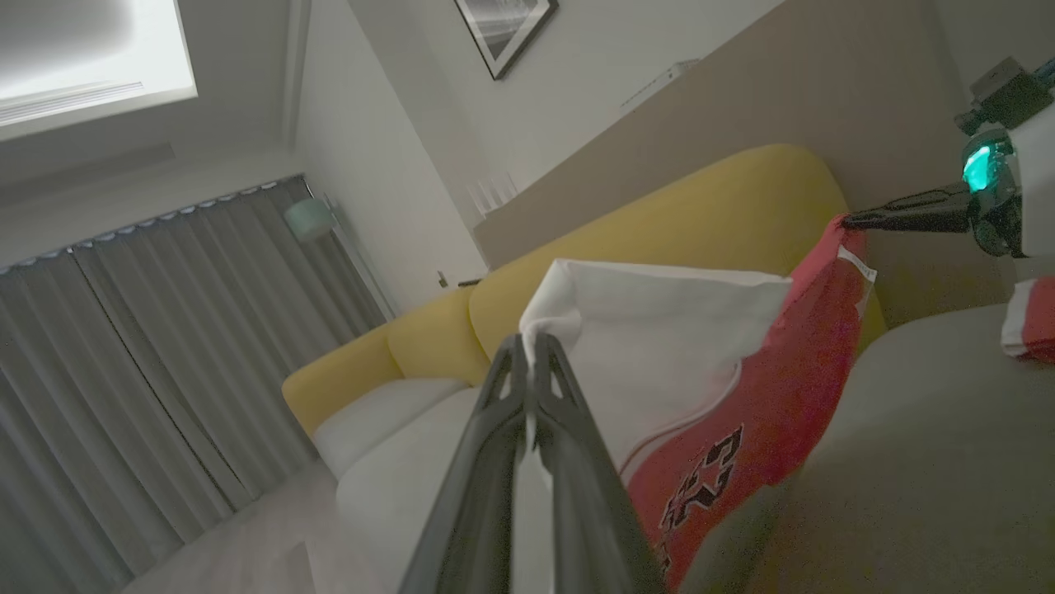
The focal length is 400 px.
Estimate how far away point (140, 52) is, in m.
1.77
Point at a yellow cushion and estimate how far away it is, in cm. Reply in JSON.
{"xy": [734, 219], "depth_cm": 63.6}
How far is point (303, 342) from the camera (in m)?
3.04
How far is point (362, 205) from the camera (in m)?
2.57
